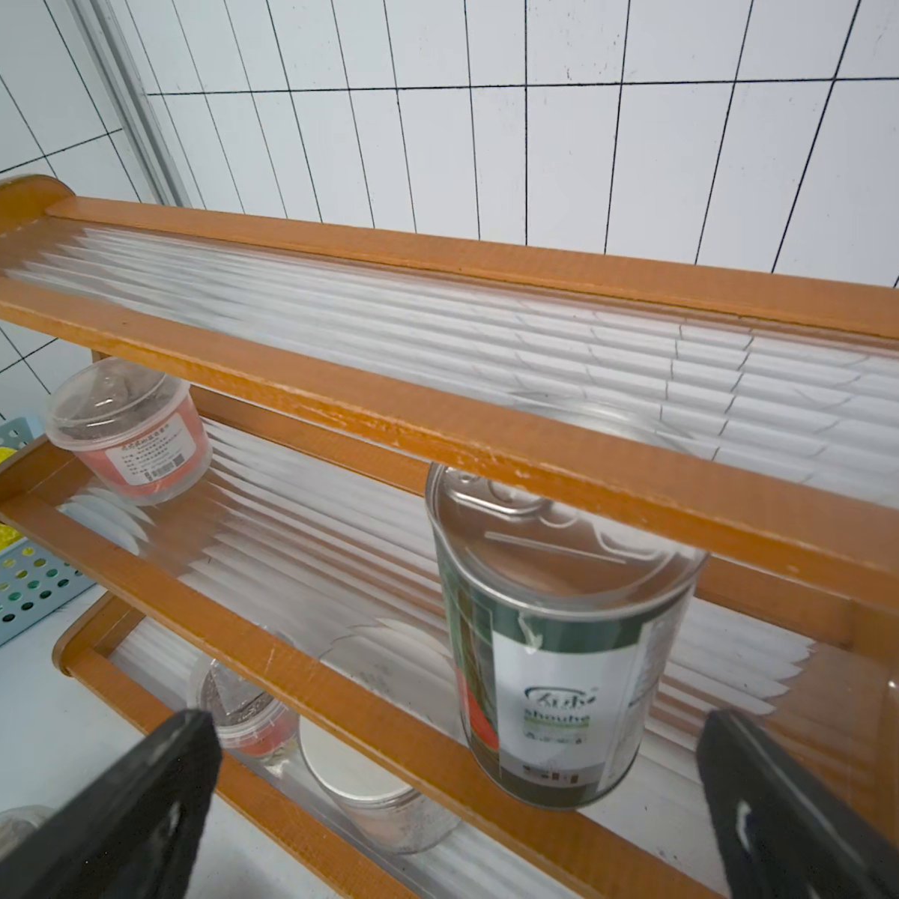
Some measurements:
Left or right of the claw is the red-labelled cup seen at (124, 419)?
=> Going by the photo, left.
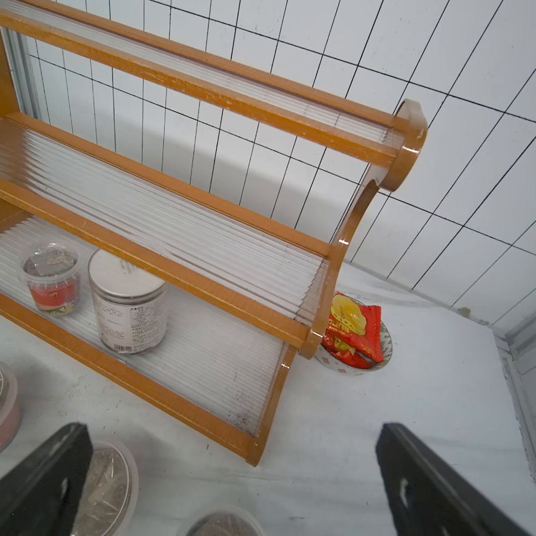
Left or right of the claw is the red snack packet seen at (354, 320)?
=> Going by the photo, right.
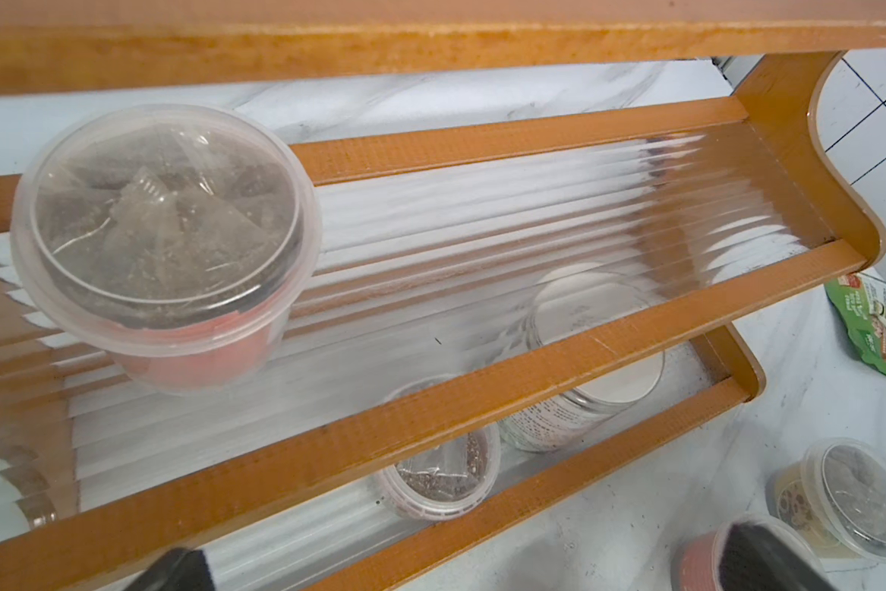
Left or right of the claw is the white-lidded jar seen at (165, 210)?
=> Going by the photo, left.
